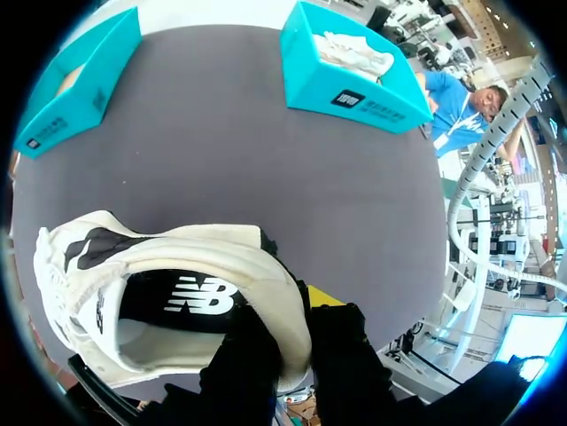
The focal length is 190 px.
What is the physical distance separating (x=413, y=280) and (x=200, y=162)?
2.065 ft

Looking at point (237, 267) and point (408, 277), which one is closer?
point (237, 267)

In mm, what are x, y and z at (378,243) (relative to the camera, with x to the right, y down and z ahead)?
(195, 61, 412)

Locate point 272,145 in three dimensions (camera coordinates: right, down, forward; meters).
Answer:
(-0.044, -0.130, 0.319)

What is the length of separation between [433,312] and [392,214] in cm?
273.3

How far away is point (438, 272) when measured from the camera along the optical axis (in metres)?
0.560

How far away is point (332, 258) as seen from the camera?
359 mm

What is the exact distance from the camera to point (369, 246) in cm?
40.0

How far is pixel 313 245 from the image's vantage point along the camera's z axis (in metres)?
0.343

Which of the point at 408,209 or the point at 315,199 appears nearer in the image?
the point at 315,199

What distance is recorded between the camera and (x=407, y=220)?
46.6 centimetres

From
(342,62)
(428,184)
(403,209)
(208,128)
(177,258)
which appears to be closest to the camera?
(177,258)

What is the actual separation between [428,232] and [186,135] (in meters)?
0.714

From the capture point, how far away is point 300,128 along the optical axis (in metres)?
0.343

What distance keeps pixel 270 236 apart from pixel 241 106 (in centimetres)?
25.1

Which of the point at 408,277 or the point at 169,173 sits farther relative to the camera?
the point at 408,277

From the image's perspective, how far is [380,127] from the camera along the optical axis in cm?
42.8

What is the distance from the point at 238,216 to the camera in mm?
293

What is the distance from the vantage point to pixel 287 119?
1.090 feet

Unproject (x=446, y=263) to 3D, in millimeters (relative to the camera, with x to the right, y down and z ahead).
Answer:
(645, 194, 598)

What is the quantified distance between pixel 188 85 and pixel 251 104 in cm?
14.3

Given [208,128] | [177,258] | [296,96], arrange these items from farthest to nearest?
[296,96], [208,128], [177,258]

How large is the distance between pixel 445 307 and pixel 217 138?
3637mm
